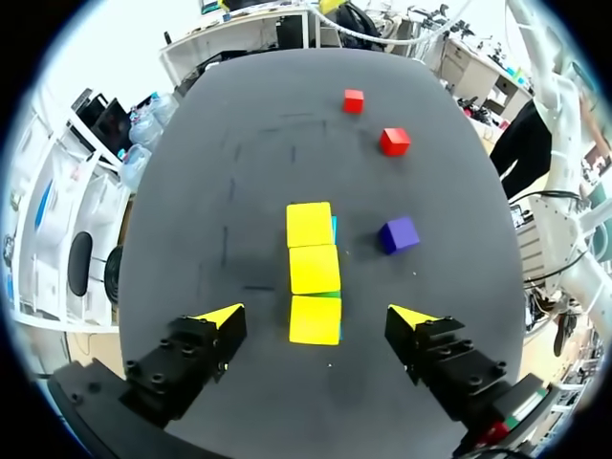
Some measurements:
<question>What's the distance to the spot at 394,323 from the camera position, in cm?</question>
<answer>Approximately 9.1 cm.</answer>
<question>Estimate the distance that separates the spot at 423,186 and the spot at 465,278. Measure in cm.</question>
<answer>Approximately 13.8 cm.</answer>
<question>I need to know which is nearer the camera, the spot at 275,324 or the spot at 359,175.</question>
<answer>The spot at 275,324.</answer>
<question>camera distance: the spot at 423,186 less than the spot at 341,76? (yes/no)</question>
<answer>Yes.</answer>
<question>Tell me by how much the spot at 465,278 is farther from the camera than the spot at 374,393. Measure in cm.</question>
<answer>Approximately 3.8 cm.</answer>
